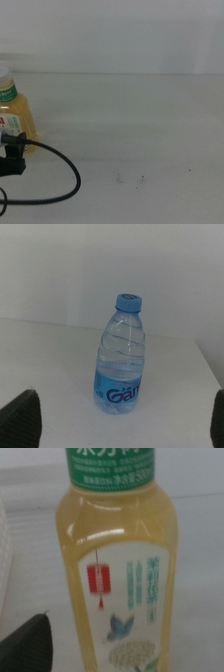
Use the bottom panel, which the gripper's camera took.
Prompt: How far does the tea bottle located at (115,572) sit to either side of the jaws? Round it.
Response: left 1 cm

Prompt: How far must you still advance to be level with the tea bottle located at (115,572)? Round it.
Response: 2 cm

